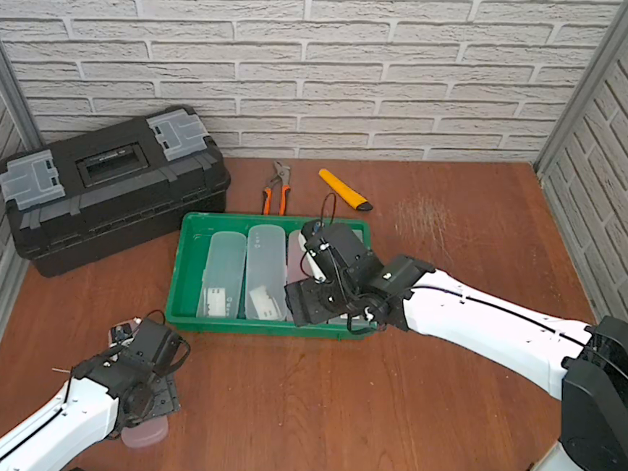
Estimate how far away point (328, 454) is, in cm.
83.2
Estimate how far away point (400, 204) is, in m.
1.160
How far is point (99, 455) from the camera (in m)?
0.832
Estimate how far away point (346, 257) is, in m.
0.662
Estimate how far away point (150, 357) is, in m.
0.686
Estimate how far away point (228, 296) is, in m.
0.985
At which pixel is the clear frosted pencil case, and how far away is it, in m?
(219, 296), 0.980 m
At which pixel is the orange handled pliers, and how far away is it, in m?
(283, 171), 1.205 m
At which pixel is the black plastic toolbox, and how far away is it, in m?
(64, 200), 0.928 m
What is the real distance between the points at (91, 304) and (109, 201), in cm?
20.6
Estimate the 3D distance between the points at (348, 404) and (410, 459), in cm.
12.4
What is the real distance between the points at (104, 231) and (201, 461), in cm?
43.7
